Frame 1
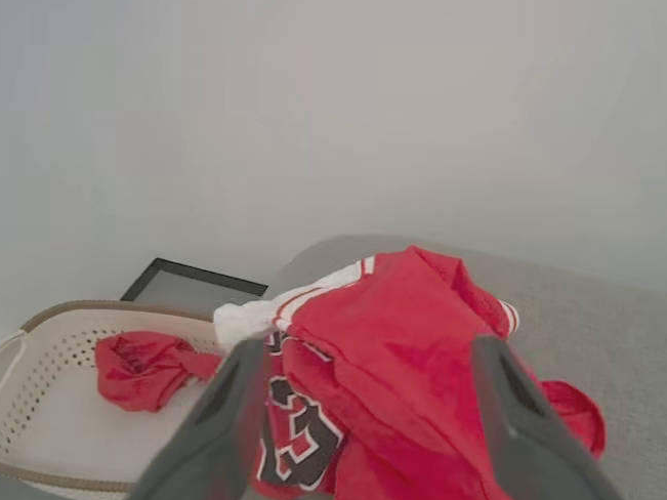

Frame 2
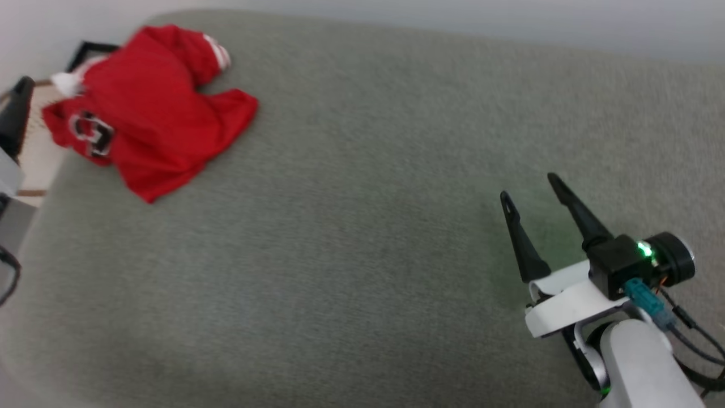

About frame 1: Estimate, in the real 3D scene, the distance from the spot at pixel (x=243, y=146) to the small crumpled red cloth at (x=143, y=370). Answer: Around 12.5 inches
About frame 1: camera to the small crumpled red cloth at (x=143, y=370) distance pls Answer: Around 25.7 inches
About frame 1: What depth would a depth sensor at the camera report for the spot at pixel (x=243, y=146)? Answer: Around 27.1 inches
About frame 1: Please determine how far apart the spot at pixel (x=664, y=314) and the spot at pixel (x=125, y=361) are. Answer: Around 23.9 inches
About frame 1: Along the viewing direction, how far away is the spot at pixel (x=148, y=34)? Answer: Around 24.7 inches
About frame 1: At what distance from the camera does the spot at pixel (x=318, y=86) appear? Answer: Around 23.2 inches
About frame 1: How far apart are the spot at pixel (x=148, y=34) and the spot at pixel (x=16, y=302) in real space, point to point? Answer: Around 14.5 inches
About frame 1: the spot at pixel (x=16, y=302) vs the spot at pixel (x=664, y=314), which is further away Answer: The spot at pixel (x=16, y=302)
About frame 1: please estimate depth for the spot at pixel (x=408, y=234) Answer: Around 26.5 inches
